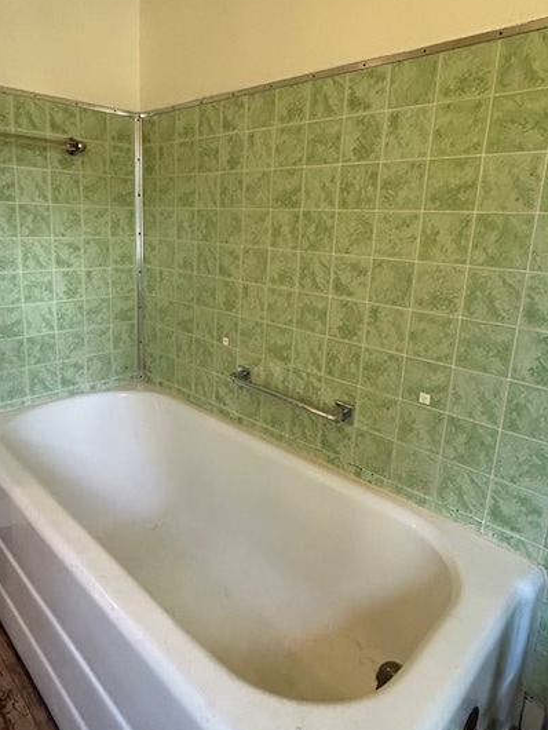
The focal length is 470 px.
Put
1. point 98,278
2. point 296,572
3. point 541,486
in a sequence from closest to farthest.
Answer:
point 541,486, point 296,572, point 98,278

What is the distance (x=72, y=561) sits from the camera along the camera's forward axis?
104cm

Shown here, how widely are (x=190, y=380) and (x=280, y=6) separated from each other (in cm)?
135

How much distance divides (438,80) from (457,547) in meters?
1.11

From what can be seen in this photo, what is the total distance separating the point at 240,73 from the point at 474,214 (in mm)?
918

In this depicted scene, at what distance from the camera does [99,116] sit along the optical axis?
5.69ft

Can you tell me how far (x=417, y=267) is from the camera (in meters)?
1.25

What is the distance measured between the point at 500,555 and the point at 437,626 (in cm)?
30

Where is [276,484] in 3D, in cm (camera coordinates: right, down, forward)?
(-1, 37, 158)

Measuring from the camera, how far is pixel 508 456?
122cm

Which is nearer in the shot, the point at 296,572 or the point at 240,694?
the point at 240,694

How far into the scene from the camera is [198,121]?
1641 mm

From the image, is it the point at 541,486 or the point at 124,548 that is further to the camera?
the point at 124,548

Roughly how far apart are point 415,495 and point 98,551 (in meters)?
0.85

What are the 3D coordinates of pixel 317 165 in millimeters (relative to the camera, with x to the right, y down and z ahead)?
(120, -590, 1365)

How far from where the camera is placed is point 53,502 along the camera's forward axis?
1217 millimetres

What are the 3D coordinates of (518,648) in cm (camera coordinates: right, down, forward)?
(53, 62, 119)

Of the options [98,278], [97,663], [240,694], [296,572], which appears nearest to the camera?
[240,694]

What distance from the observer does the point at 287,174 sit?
4.71 ft

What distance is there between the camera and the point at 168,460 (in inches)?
76.1

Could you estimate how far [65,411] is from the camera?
183 cm

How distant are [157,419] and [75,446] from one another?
0.35 metres

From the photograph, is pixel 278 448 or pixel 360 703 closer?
pixel 360 703
